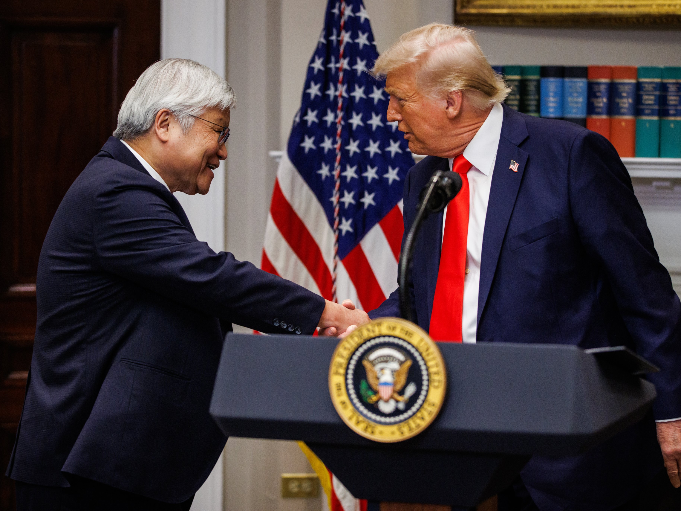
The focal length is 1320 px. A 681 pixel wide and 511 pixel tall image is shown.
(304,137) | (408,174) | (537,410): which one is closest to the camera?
(537,410)

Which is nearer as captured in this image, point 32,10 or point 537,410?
point 537,410

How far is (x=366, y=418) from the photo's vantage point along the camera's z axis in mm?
1385

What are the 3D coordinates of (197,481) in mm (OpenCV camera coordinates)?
(-316, 499, 2919)

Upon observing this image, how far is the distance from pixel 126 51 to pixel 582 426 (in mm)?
4880

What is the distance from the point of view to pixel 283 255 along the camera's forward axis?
5.46 m

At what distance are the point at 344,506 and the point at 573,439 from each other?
3925 mm

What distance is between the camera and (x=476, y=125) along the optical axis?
119 inches

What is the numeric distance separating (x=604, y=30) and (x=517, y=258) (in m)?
3.32

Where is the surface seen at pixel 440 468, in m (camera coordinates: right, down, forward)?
(0.11, 0.24, 1.48)

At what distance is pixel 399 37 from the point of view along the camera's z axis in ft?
11.6

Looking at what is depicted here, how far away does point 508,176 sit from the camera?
2.76 meters

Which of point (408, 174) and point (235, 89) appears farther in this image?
point (235, 89)

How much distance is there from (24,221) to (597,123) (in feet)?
8.26

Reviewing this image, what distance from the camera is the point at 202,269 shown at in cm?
284

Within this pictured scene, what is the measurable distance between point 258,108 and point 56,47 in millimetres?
929

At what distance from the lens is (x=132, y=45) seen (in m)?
5.95

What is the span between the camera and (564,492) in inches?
99.8

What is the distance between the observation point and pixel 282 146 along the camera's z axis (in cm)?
590

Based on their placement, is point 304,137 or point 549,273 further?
point 304,137

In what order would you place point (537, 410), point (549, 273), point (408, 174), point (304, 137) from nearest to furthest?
point (537, 410), point (549, 273), point (408, 174), point (304, 137)

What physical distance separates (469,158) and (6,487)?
3650 millimetres

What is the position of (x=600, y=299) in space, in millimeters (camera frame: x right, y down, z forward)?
(539, 90, 2747)
